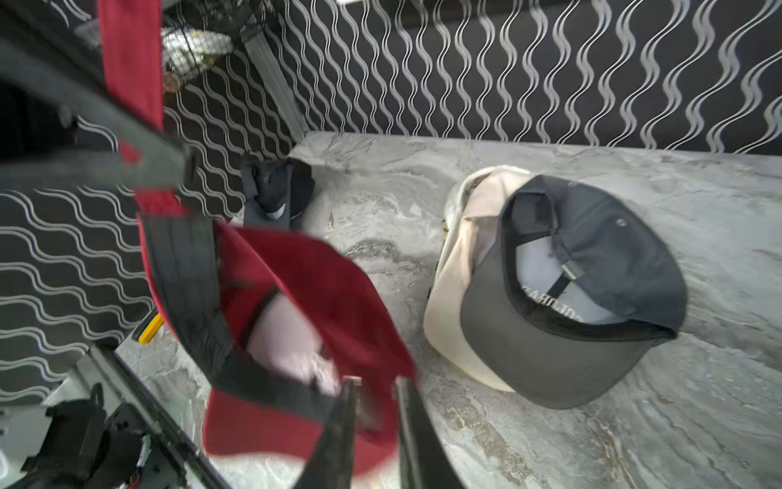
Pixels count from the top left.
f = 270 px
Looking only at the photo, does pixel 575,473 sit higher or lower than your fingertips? lower
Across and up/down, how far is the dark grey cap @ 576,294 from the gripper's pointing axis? 238 mm to the right, 116 mm down
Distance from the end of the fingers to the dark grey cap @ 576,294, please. 337 mm
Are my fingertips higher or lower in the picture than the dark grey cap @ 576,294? lower
